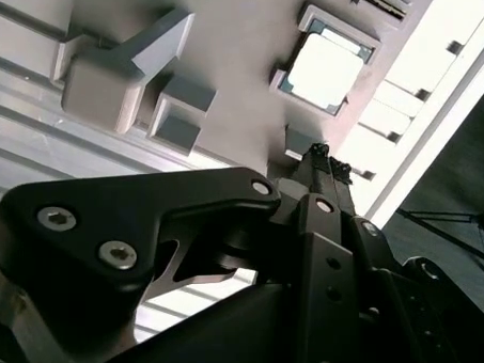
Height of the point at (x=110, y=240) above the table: 25.5 cm
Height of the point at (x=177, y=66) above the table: 0.0 cm
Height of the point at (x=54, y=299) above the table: 26.4 cm
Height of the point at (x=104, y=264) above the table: 26.1 cm
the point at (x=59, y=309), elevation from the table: 26.5 cm
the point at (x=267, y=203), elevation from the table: 22.1 cm
